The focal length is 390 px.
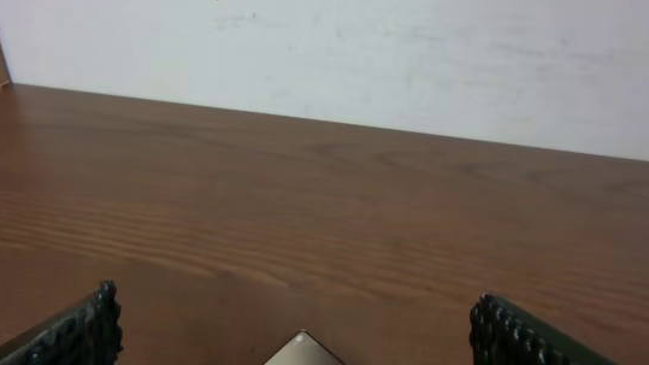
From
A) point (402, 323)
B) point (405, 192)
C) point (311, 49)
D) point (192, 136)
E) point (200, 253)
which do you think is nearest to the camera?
point (402, 323)

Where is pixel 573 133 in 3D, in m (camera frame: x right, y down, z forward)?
(0.382, -0.076, 0.613)

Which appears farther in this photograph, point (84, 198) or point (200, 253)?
point (84, 198)

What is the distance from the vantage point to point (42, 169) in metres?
0.42

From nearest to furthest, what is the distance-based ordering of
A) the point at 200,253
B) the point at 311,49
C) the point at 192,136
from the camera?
the point at 200,253 < the point at 192,136 < the point at 311,49

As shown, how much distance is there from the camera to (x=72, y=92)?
1.993 ft

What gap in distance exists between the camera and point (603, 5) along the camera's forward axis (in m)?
0.52

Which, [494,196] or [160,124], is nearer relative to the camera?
[494,196]

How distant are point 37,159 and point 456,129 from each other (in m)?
0.57

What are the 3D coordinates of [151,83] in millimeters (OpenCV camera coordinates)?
(-273, -155, 600)

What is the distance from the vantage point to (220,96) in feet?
1.99

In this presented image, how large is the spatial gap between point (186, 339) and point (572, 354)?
0.844ft

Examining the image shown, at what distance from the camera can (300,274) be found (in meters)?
0.34

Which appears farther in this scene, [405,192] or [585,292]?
[405,192]

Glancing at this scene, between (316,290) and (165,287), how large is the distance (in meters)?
0.12

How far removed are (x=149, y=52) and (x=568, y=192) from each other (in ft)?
2.02

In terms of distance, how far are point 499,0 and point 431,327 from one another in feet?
1.43

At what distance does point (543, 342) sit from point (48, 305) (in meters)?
0.32

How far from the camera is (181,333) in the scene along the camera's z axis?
0.894 feet

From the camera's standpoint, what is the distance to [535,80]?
22.55 inches

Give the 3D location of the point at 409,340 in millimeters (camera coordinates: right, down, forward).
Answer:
(63, 116, 292)

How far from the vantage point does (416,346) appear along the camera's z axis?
0.944ft

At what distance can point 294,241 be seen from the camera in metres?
0.37
